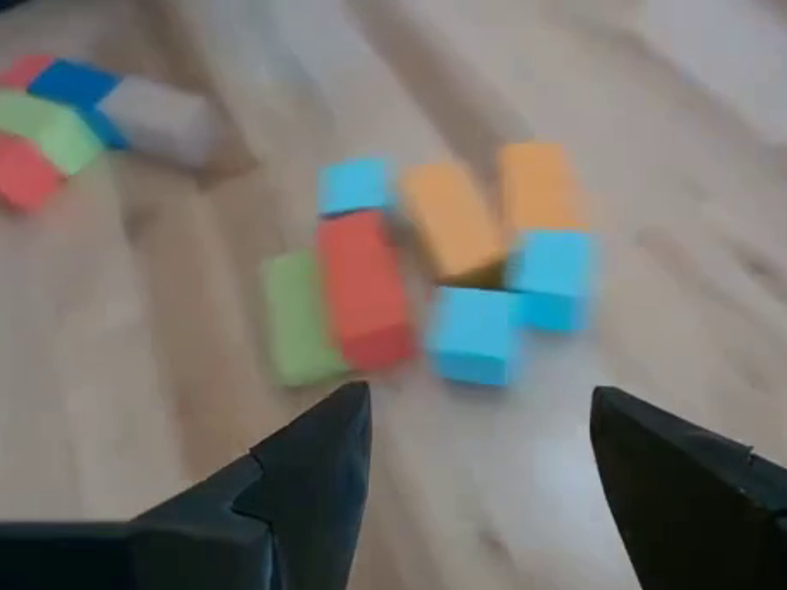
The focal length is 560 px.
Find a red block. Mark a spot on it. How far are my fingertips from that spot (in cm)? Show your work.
Where the fingertips would meet: pixel (488, 407), depth ≈ 10.9 cm
Red block: pixel (366, 294), depth ≈ 22.1 cm
Ahead = object depth − fingertip depth = 22.1 − 10.9 = 11.2 cm
Right of the fingertips ≈ -3.8 cm
Down from the fingertips ≈ -2.6 cm
Straight-line distance = √(ahead² + right² + down²) = √(11.2² + (-3.8)² + (-2.6)²) = 12.1 cm
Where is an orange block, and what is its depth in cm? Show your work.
Position in the image: (450, 215)
Opposite edges: (421, 241), (487, 213)
Size in pixels = √((487 − 421)² + (241 − 213)²) = 72 px
Physical size ≈ 3.0 cm
Depth = focal length × physical size / size in pixels = 560 × 3.0 / 72 = 23.3 cm
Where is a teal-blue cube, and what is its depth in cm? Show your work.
Position in the image: (472, 340)
Opposite edges: (469, 382), (477, 291)
Size in pixels = √((477 − 469)² + (382 − 291)²) = 91 px
Physical size ≈ 3.5 cm
Depth = focal length × physical size / size in pixels = 560 × 3.5 / 91 = 21.5 cm
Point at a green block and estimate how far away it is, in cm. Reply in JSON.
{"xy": [26, 117], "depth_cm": 31.8}
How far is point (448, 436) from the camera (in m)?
0.22
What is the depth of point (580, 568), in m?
0.19
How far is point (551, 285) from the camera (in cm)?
20.9
